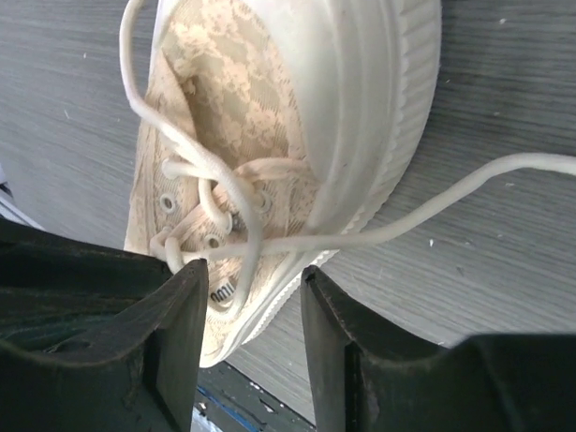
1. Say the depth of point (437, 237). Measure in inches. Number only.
6.2
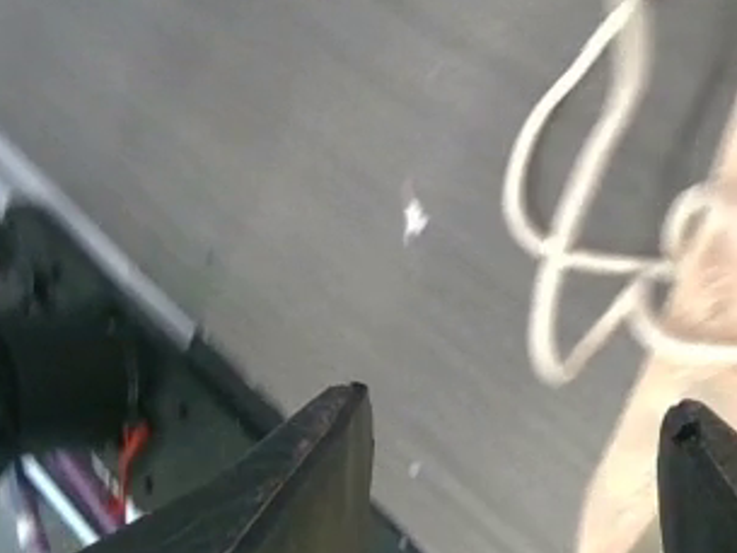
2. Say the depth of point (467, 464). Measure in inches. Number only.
14.5
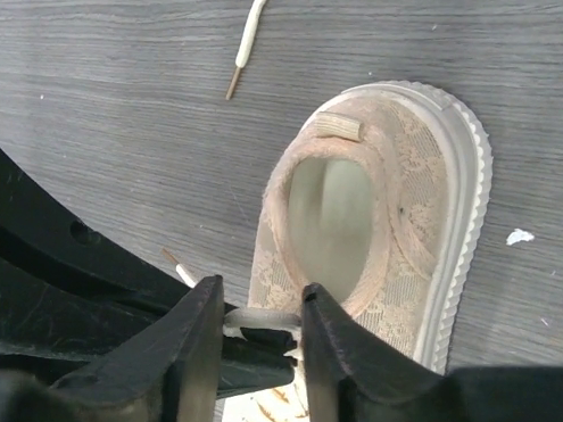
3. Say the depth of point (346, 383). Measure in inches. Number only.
2.8
